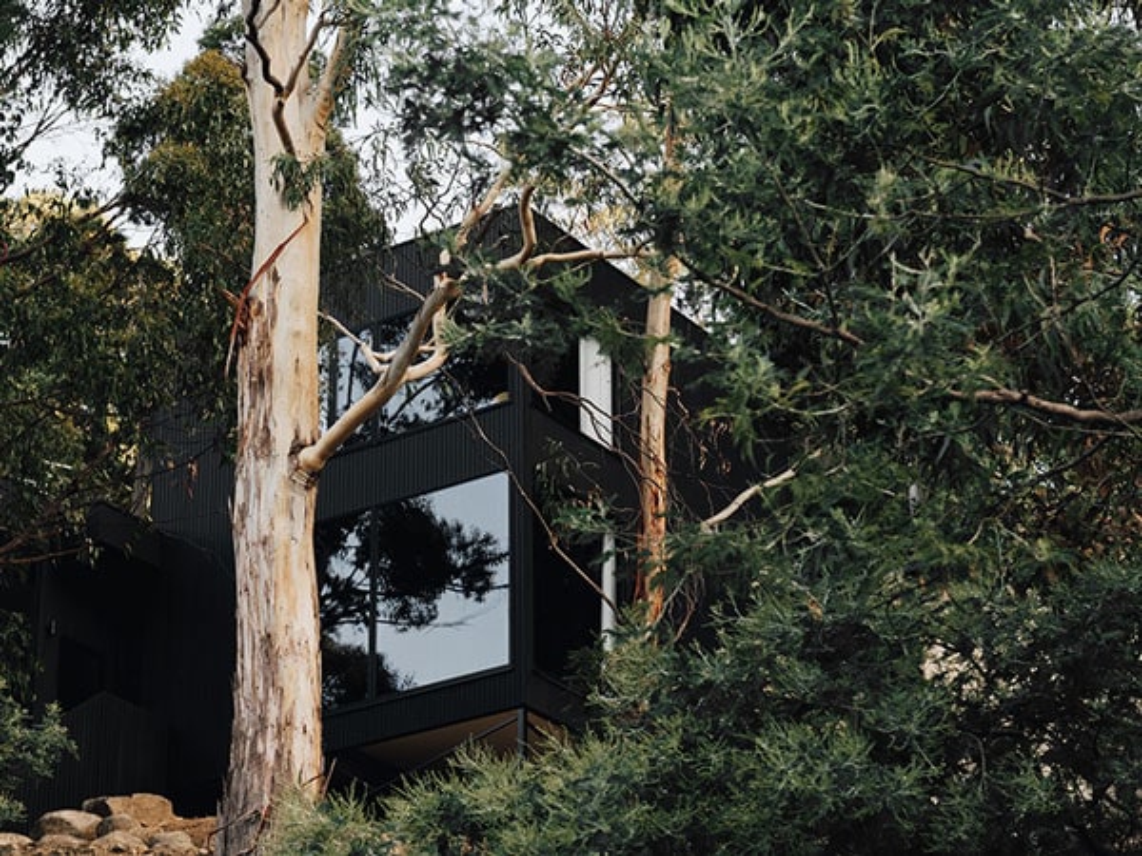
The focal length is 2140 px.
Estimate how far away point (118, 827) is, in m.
17.000
